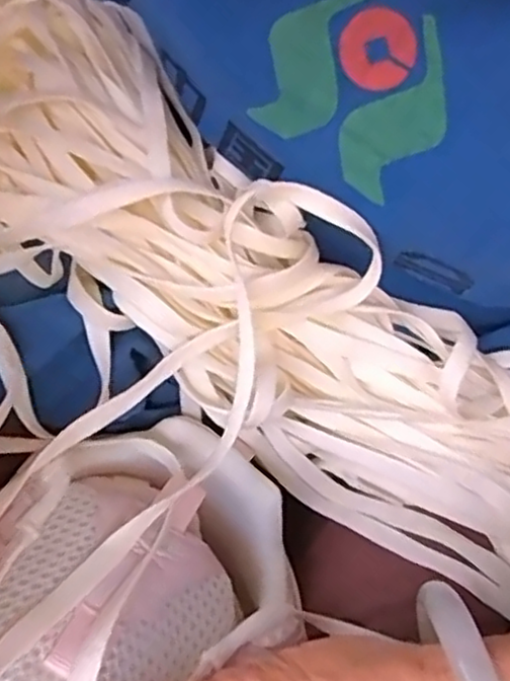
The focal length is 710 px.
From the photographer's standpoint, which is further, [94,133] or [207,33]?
[94,133]

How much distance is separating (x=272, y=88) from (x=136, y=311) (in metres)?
0.10

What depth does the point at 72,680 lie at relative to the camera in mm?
206

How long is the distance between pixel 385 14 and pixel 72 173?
0.13 m

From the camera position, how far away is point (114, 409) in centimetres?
25.2

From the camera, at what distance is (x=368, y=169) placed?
0.822 ft

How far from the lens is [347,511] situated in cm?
30.4

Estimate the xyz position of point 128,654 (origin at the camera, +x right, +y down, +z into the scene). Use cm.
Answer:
(-3.9, 9.8, 22.0)

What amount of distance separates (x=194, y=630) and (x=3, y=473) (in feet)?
0.30

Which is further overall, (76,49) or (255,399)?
(76,49)

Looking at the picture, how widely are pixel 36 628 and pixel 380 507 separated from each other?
14.6cm

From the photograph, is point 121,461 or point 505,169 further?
point 121,461

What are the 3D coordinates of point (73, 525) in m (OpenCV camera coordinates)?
(-0.062, 0.063, 0.244)

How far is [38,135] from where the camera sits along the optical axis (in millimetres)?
280

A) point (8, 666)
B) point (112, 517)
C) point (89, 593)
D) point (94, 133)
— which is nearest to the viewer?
point (8, 666)

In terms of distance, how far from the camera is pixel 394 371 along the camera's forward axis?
291 mm

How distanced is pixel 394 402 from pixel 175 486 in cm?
9.5

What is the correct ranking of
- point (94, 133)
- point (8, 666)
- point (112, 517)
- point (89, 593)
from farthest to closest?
1. point (94, 133)
2. point (112, 517)
3. point (89, 593)
4. point (8, 666)

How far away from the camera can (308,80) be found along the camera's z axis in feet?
0.80

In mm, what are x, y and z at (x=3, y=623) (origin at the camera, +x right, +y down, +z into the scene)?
(-75, 85, 214)

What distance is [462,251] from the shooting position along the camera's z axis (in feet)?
0.83

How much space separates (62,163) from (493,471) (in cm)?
21.0

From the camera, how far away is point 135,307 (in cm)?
27.4
